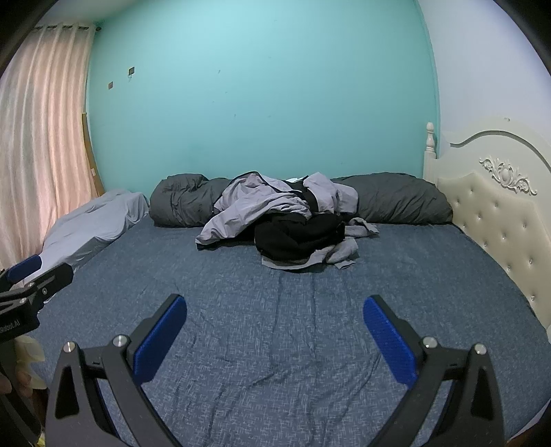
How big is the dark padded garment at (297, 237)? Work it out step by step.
Real size ≈ 34.2 cm
Endpoints: (254, 237), (343, 237)
Size in pixels = 343 - 254 = 89 px
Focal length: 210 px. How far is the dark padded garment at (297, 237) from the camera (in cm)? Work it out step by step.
Distance from the camera = focal length * real size / size in pixels = 210 * 34.2 / 89 = 80.7 cm
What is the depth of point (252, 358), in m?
0.452
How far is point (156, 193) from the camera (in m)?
1.079
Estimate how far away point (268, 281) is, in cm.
70.3
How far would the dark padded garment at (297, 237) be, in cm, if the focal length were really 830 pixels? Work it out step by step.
Distance from the camera = focal length * real size / size in pixels = 830 * 34.2 / 89 = 318.9 cm
